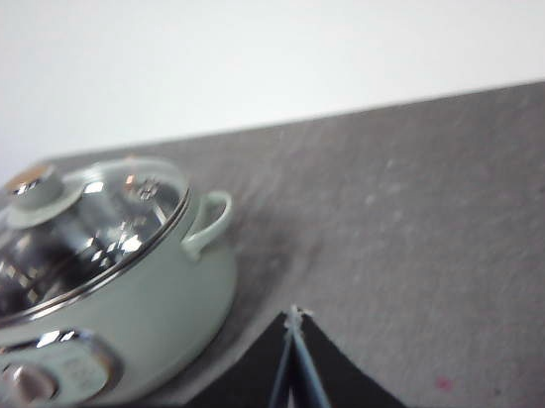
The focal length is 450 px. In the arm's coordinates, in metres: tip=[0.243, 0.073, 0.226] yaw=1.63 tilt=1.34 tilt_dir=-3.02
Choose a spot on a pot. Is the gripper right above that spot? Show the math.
Pot: pixel (142, 307)
Going straight down, the gripper lands: below the picture
Offset right in the picture ≈ -0.152 m
Offset up in the picture ≈ 0.158 m
Picture right, in the arm's axes = (cos(yaw), sin(yaw)) = (cos(1.63), sin(1.63)) = (-0.059, 0.998)
Picture up, in the arm's axes = (-sin(yaw), cos(yaw)) = (-0.998, -0.059)
Move = offset right · picture right + offset up · picture up = -0.152 · (-0.059, 0.998) + 0.158 · (-0.998, -0.059) = (-0.149, -0.161) m
Target = tip + move = (0.243, 0.073) + (-0.149, -0.161) = (0.094, -0.088) m
Distance to move = √((-0.149)² + (-0.161)²) = 0.219 m
Lined up (within 0.02 m)? 0.219 ≥ 0.02, so no
